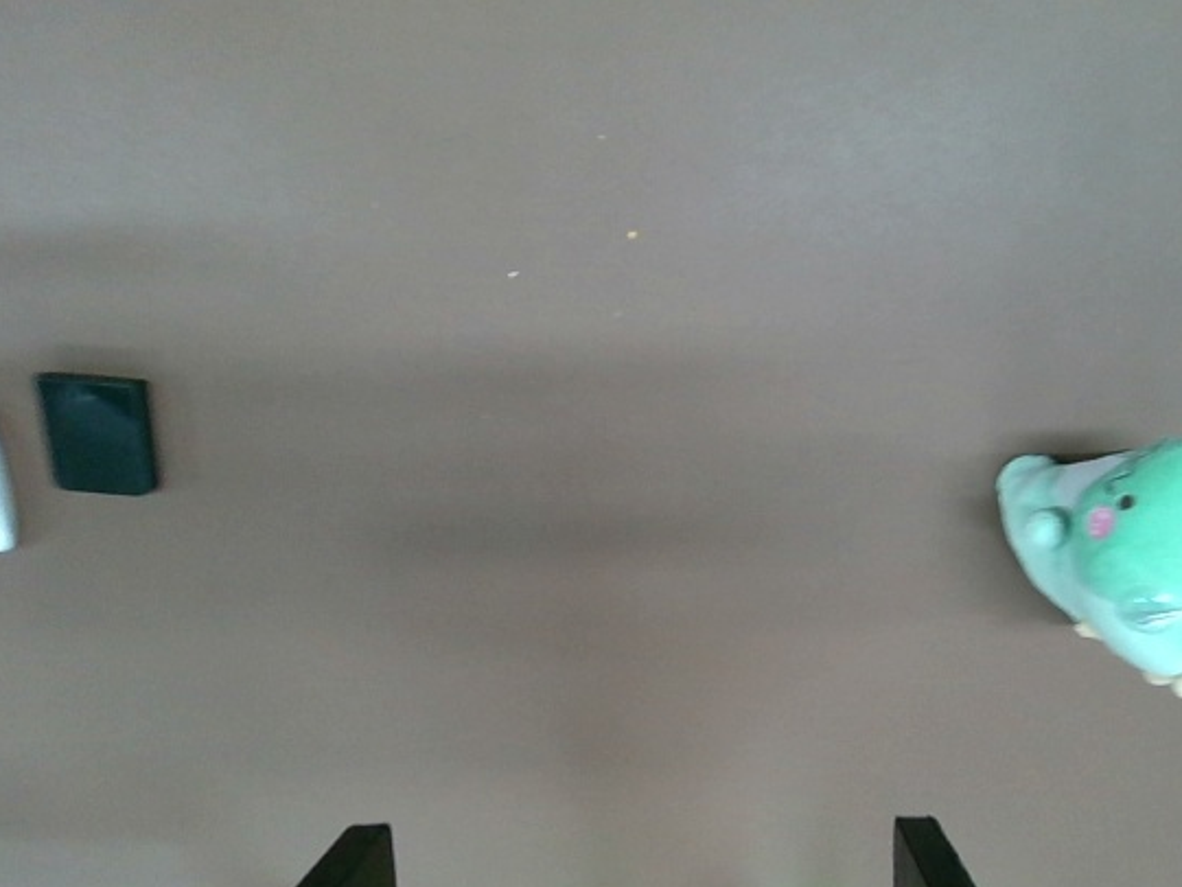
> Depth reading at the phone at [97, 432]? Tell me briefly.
23.1 inches from the camera.
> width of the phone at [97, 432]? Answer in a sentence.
That'd be about 2.9 inches.
